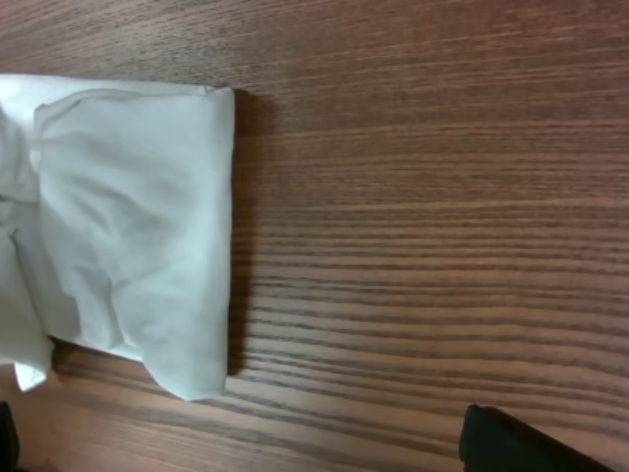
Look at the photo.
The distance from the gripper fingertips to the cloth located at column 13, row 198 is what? 25.4 centimetres
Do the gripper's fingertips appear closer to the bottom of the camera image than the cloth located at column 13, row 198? yes
